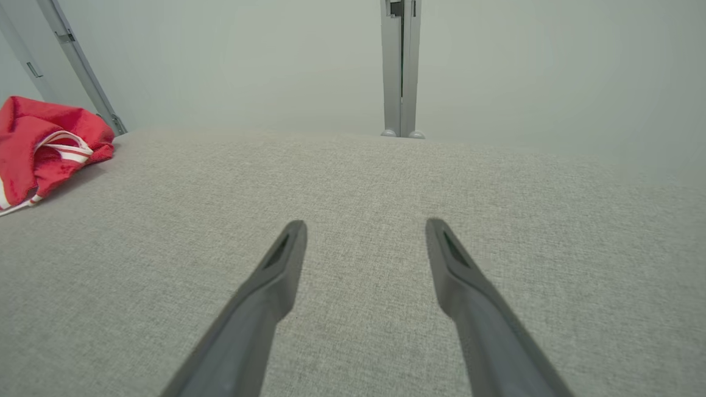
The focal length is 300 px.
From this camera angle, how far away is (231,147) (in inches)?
15.43

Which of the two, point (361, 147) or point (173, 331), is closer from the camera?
point (173, 331)

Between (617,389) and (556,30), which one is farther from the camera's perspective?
(556,30)

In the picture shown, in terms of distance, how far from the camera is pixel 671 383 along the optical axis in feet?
0.441

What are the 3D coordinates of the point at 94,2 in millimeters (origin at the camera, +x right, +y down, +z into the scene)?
(-704, -534, 790)

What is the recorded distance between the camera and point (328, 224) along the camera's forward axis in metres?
0.244

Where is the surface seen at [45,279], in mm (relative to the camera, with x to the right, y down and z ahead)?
(-247, 65, 230)

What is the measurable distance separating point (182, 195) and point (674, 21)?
72.6 cm

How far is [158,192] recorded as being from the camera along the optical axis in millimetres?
313

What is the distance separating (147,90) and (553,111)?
3.541ft

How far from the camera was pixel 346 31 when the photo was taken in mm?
617

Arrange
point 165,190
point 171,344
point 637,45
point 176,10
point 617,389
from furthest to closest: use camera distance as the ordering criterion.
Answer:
point 176,10
point 637,45
point 165,190
point 171,344
point 617,389

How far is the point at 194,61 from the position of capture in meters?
0.789

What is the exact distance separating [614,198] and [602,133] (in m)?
0.408

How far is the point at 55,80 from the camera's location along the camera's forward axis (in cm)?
75.3

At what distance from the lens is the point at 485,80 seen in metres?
0.575

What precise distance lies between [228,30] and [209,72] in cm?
13.6

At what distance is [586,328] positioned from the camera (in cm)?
16.0

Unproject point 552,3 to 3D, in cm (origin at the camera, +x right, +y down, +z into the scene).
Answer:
(32.2, -31.5, 47.6)

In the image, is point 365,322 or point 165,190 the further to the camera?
point 165,190

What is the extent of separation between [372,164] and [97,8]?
989 mm

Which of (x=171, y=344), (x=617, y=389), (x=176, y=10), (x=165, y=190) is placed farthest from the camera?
(x=176, y=10)
